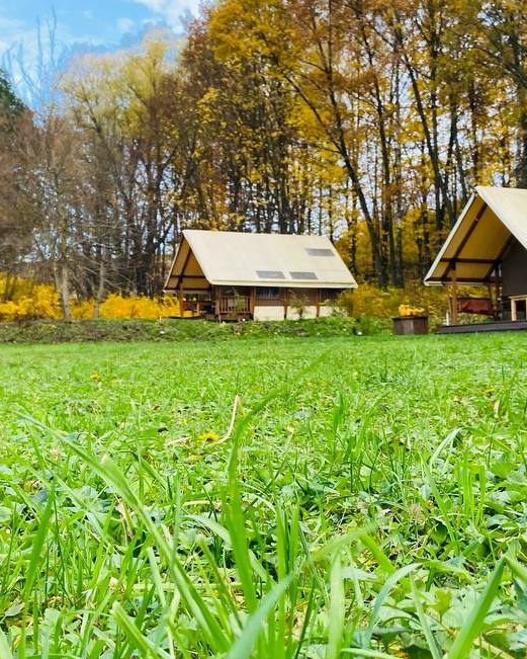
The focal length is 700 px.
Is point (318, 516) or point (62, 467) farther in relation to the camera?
point (62, 467)

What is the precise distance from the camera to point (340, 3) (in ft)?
106

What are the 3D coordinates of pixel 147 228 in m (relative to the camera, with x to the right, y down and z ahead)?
(-6.84, -5.88, 40.98)

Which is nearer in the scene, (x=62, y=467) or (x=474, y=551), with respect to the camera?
(x=474, y=551)

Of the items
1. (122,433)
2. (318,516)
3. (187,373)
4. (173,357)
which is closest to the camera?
(318,516)

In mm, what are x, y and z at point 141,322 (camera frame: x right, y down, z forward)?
(-4600, -243, 26115)

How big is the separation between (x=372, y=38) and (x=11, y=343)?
22.4 meters

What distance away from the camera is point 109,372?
7890 mm

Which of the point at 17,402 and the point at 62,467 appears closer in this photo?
the point at 62,467

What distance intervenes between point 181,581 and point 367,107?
36694mm

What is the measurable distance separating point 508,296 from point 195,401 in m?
22.9

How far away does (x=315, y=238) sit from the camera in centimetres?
3274

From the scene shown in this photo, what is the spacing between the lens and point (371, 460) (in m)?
2.32

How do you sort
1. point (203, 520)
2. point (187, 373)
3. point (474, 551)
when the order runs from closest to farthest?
point (203, 520) < point (474, 551) < point (187, 373)

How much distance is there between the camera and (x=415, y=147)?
35.6m

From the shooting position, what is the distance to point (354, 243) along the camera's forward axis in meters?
37.7

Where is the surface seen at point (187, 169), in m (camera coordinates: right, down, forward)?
(-4.39, -9.16, 40.43)

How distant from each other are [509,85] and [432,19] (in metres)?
4.65

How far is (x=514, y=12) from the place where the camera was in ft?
92.1

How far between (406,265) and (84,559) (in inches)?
1463

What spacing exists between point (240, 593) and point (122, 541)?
0.48 m

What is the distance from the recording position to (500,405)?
3.75m

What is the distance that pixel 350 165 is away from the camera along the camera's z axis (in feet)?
113
